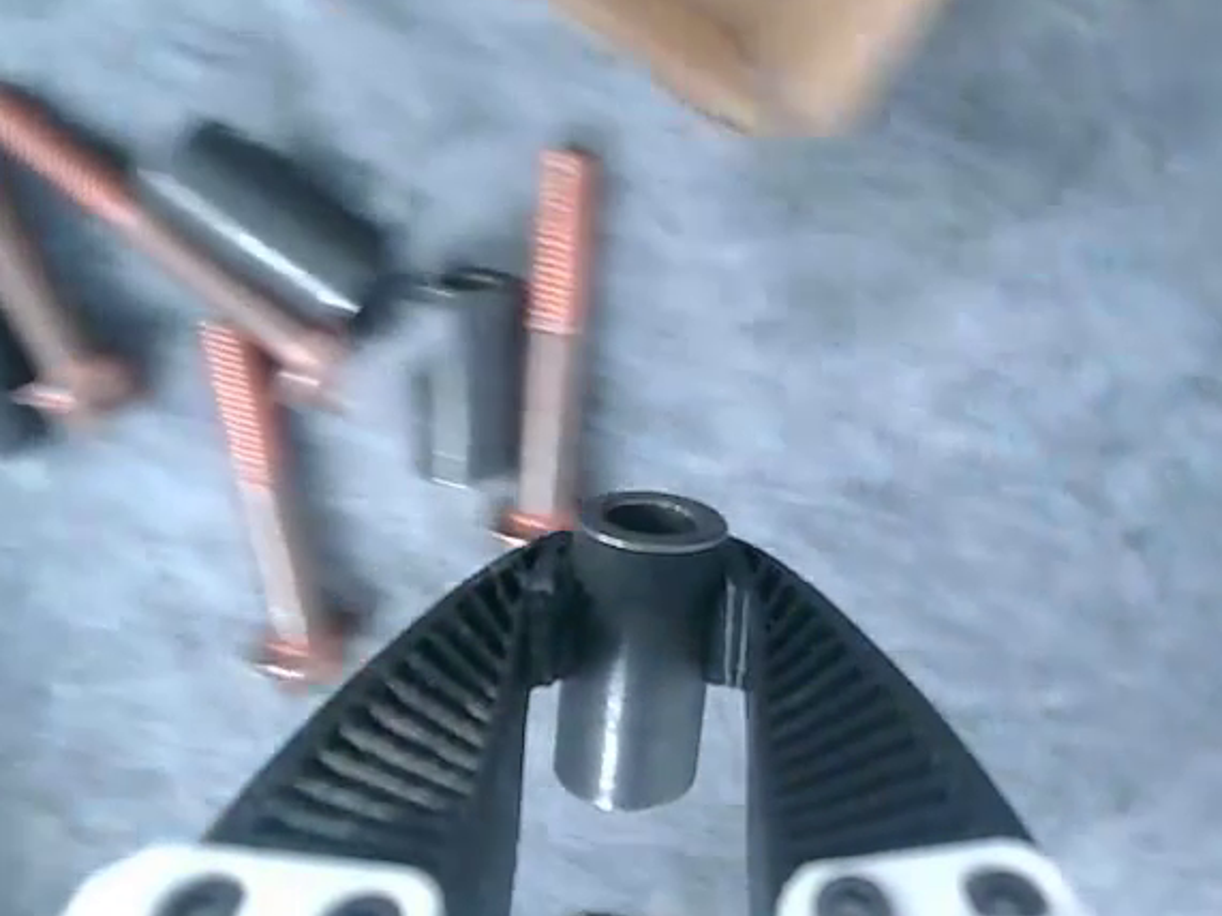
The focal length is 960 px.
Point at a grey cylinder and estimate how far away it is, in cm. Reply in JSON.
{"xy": [645, 548], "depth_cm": 10.7}
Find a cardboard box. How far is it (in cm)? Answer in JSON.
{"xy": [767, 5], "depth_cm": 14.7}
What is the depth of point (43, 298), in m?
0.16
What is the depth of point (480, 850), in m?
0.08
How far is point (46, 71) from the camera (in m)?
0.15
